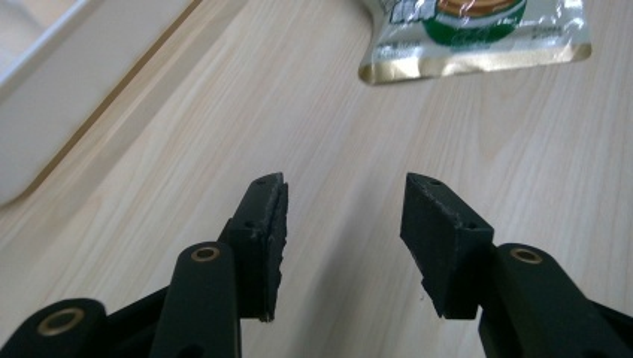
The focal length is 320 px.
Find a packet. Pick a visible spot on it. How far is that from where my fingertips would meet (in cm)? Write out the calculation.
Where the fingertips would meet: pixel (345, 197), depth ≈ 11.2 cm
Packet: pixel (441, 38), depth ≈ 16.8 cm
Forward = object depth - fingertip depth = 16.8 - 11.2 = 5.6 cm
Right of the fingertips ≈ 5.5 cm
Down from the fingertips ≈ -8.0 cm
Total distance = sqrt(forward^2 + right^2 + down^2) = sqrt(5.6^2 + 5.5^2 + (-8.0)^2) = 11.2 cm
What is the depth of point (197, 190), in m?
0.160
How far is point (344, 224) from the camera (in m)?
0.148
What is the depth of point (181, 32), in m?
0.202
